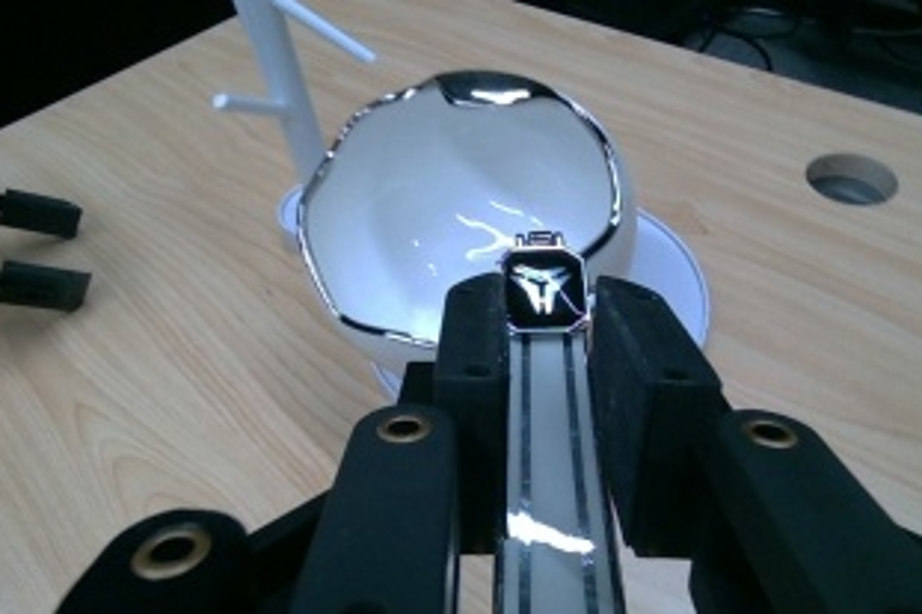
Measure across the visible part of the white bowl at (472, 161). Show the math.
Physical size ≈ 12.5 cm
Edge pixels: (312, 268), (609, 141)
Size in the image = √((609 - 312)² + (268 - 141)²) = 323 px
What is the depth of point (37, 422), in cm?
31.1
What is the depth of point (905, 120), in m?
0.406
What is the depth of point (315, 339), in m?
0.329
